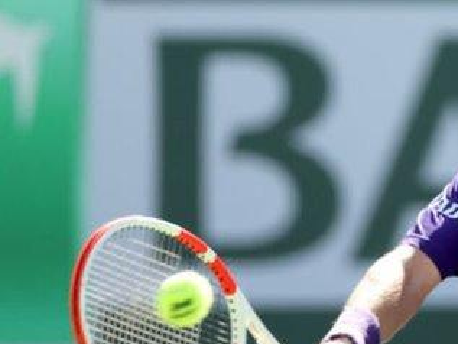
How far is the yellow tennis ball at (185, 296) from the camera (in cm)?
748.0
